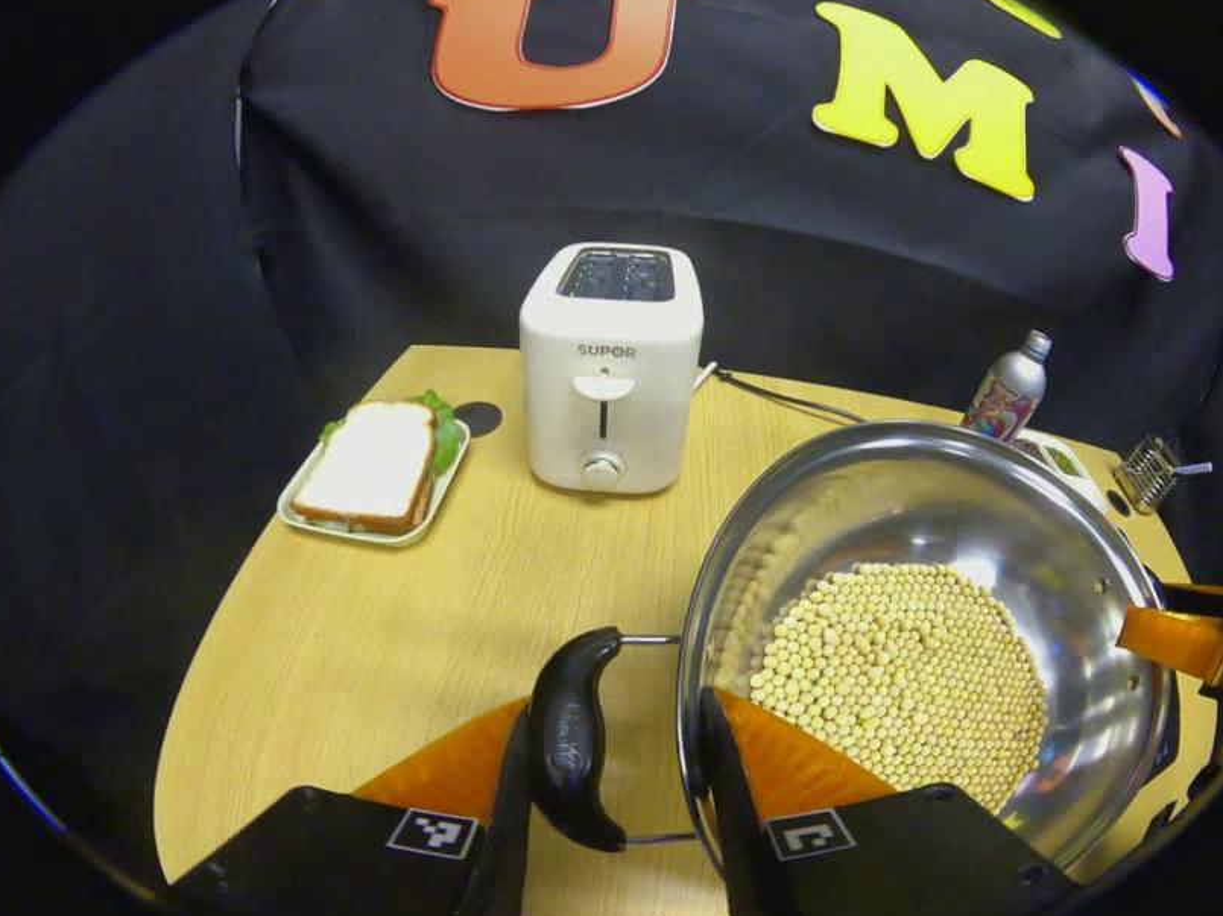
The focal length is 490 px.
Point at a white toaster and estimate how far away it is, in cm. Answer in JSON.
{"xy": [611, 313], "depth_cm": 28.3}
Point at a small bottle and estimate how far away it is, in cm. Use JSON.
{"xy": [1009, 397], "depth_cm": 35.0}
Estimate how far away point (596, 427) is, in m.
0.321
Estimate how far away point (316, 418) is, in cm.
57.9
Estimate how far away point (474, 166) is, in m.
0.406
